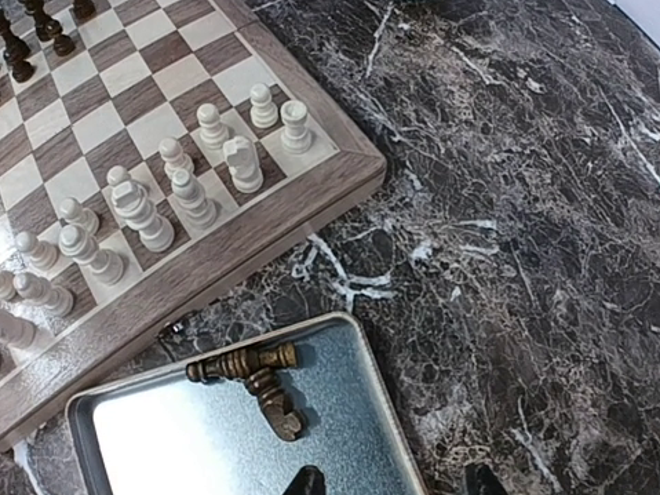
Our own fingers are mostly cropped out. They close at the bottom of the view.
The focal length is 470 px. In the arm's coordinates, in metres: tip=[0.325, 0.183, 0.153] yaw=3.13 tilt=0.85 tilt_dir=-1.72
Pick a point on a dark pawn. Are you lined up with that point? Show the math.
Dark pawn: pixel (84, 10)
Where the gripper would land if it went straight down: (351, 454)
Gap right in the image ~ -0.213 m
Gap up in the image ~ 0.277 m
Image right, in the arm's axes = (cos(yaw), sin(yaw)) = (cos(3.13), sin(3.13)) = (-1.000, 0.012)
Image up, in the arm's axes = (-sin(yaw), cos(yaw)) = (-0.012, -1.000)
Move = gap right * image right + gap up * image up = -0.213 * (-1.000, 0.012) + 0.277 * (-0.012, -1.000) = (0.210, -0.280) m
Target = tip + move = (0.325, 0.183) + (0.210, -0.280) = (0.535, -0.097) m
Distance to move = sqrt(0.210**2 + (-0.280)**2) = 0.350 m
Lined up (within 0.02 m)? 0.350 >= 0.02, so no
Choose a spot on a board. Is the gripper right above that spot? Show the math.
Board: pixel (171, 48)
Where the gripper would land if it went straight down: (351, 454)
Gap right in the image ~ -0.130 m
Gap up in the image ~ 0.237 m
Image right, in the arm's axes = (cos(yaw), sin(yaw)) = (cos(3.13), sin(3.13)) = (-1.000, 0.012)
Image up, in the arm's axes = (-sin(yaw), cos(yaw)) = (-0.012, -1.000)
Move = gap right * image right + gap up * image up = -0.130 * (-1.000, 0.012) + 0.237 * (-0.012, -1.000) = (0.127, -0.239) m
Target = tip + move = (0.325, 0.183) + (0.127, -0.239) = (0.452, -0.056) m
Distance to move = sqrt(0.127**2 + (-0.239)**2) = 0.271 m
Lined up (within 0.02 m)? 0.271 >= 0.02, so no
